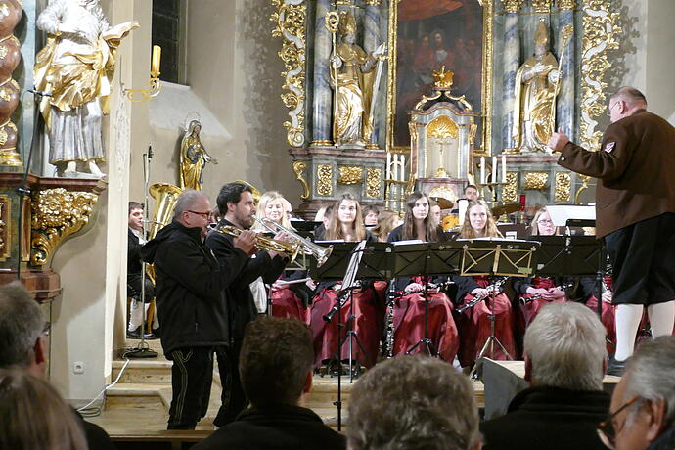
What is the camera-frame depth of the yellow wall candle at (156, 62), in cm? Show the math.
Opposite edges: (157, 44), (155, 76)
True span across the view ≈ 28.3 cm
Apparent span = sqrt((157 - 155)^2 + (76 - 44)^2) = 32 px
Focal length ≈ 970 px
Depth = focal length * true span / apparent span = 970 * 28.3 / 32 = 857.8 cm
